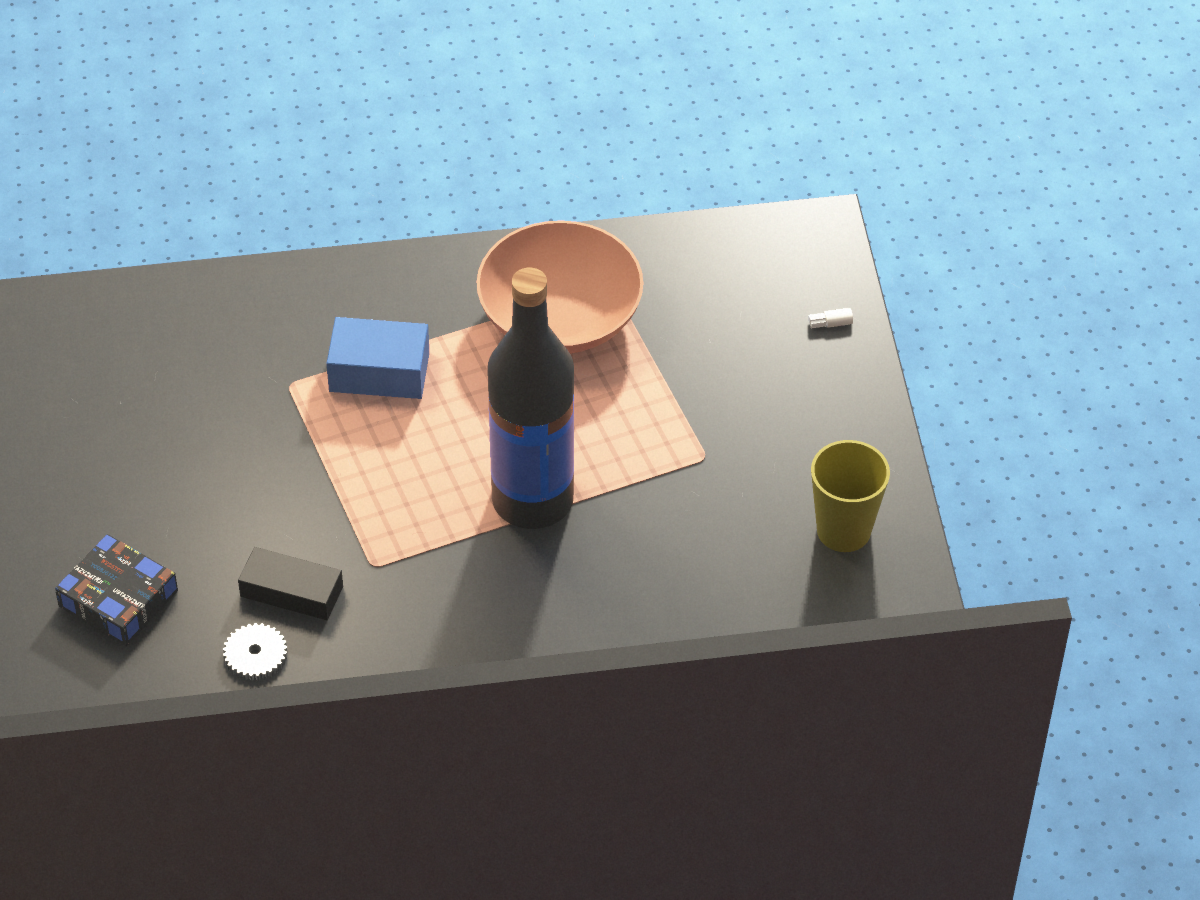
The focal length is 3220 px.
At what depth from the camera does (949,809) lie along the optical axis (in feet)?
9.002

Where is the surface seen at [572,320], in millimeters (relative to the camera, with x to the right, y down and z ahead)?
(-27, -125, 3107)

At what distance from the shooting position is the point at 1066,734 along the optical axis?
3548 mm

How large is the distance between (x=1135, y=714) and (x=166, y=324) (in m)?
1.184

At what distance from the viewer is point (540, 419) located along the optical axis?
9.290 ft

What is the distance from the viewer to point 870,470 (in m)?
2.922

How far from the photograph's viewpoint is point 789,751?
2.636m

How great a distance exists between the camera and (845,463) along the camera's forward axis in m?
2.928

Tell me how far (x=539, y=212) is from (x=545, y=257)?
89.4cm

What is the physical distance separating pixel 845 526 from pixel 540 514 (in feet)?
0.912

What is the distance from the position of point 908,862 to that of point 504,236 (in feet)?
2.538

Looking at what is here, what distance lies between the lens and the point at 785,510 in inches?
117.04

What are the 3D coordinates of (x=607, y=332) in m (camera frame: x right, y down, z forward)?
(0.007, -0.111, 3.039)

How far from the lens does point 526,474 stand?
2.892 meters

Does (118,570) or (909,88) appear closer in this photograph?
(118,570)

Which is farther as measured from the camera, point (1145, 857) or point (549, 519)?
point (1145, 857)
